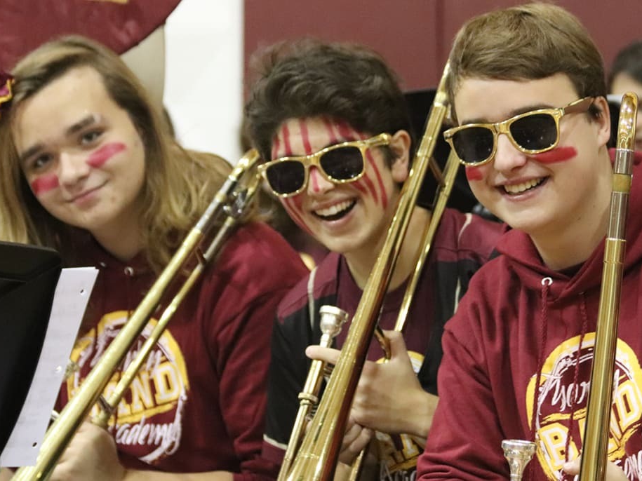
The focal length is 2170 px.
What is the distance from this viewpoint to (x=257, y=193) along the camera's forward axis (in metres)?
4.85

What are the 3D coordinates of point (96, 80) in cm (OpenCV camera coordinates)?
(-50, -36, 488)

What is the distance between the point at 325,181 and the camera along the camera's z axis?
4.22 metres

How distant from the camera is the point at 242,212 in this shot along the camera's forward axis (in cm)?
474

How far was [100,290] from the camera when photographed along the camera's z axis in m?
4.97

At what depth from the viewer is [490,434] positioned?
356 centimetres

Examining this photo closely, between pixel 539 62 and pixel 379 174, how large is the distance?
1.11 meters

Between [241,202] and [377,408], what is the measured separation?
2.87 ft

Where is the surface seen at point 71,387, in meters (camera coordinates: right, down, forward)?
(-0.56, 0.33, 4.86)

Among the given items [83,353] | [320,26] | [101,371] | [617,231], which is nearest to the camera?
[617,231]

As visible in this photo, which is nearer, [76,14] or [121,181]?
[121,181]

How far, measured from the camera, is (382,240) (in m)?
4.35

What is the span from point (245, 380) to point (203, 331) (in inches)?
5.8

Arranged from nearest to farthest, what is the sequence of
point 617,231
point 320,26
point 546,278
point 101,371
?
point 617,231 < point 546,278 < point 101,371 < point 320,26

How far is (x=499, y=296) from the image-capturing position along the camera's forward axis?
3583 mm

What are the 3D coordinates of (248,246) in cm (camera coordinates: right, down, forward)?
(-16, 1, 477)

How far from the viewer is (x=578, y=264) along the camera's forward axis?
343 cm

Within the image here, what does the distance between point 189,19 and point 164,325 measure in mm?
4197

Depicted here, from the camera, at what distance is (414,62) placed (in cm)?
755

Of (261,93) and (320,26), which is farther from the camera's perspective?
(320,26)

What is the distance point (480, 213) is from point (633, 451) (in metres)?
2.09

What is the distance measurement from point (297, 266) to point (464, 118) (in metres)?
1.58

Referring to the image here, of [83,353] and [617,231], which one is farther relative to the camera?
[83,353]
